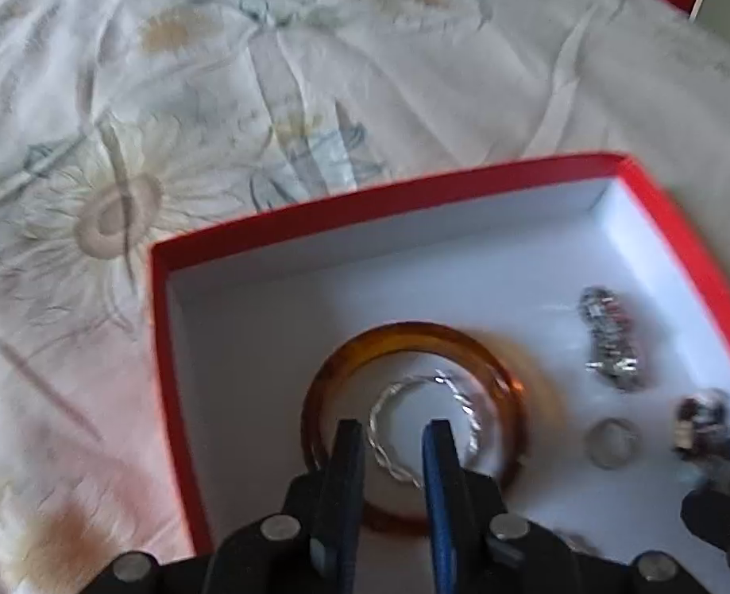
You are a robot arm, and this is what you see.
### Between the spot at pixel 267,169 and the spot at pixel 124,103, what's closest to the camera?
I'd say the spot at pixel 267,169.

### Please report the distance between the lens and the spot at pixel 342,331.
7.0in, roughly.

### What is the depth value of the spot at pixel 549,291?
Around 7.6in.

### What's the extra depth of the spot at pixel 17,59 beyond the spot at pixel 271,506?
The spot at pixel 17,59 is 7.3in farther back.

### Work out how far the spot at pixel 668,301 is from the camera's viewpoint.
Estimated at 7.4in.

